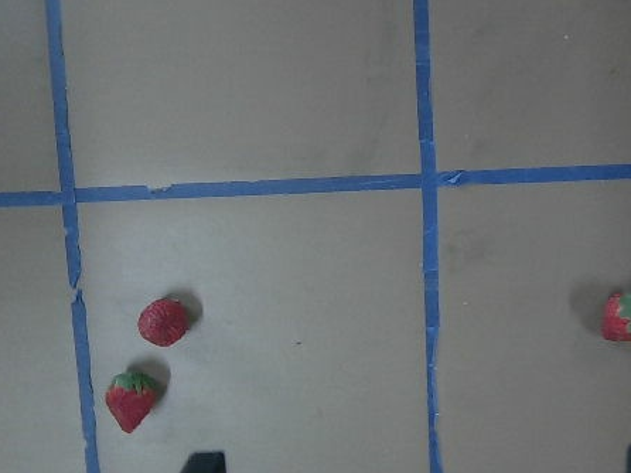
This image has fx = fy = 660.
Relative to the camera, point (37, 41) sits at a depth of 45cm.
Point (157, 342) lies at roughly 44cm from the camera.
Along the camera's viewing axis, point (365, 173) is 44cm out.
